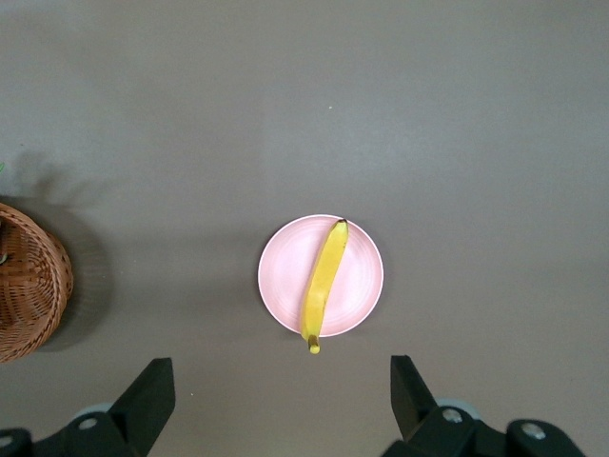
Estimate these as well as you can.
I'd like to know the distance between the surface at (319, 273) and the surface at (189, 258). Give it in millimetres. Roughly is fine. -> 212
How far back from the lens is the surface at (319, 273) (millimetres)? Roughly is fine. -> 565
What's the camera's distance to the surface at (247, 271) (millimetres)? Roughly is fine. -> 600
